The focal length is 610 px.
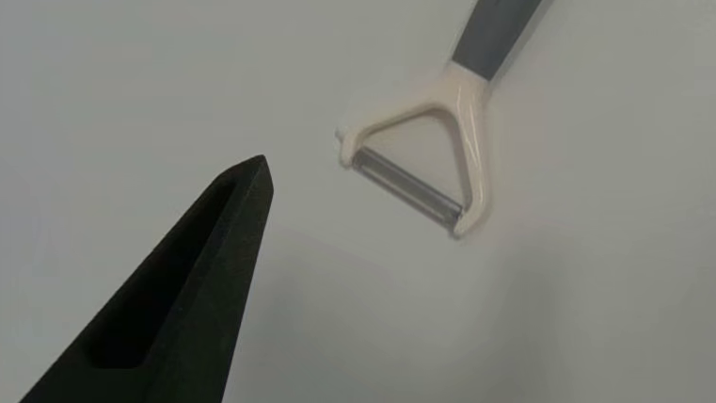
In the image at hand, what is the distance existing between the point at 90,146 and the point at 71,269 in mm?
62

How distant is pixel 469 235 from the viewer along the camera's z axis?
24.8cm

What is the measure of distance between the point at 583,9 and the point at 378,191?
0.368 feet

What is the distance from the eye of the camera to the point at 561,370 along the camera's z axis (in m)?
0.233

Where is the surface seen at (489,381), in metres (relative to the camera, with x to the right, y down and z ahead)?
(0.054, 0.074, 0.244)

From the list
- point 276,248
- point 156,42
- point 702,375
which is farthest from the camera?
point 156,42

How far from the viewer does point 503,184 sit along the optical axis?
0.793 feet

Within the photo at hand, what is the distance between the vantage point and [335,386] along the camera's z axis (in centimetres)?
27.2

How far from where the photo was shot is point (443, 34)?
0.823 ft

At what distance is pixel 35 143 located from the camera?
33.6cm

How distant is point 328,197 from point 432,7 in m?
0.093

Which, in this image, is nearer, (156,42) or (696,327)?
(696,327)

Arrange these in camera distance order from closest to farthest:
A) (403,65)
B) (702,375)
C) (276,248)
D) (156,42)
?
(702,375)
(403,65)
(276,248)
(156,42)

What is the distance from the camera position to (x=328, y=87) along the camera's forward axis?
272 millimetres

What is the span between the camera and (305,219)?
27.7 cm

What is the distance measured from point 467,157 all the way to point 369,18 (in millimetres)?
76

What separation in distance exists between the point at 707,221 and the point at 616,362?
65mm

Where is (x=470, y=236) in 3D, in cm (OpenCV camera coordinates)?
(4.7, 1.5, 24.7)

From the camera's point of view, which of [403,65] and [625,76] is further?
[403,65]

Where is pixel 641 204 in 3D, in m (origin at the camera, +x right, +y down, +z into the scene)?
(0.109, 0.001, 0.220)

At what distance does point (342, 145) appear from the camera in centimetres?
26.7

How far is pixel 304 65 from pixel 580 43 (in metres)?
0.120

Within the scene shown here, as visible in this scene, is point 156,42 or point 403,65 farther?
point 156,42
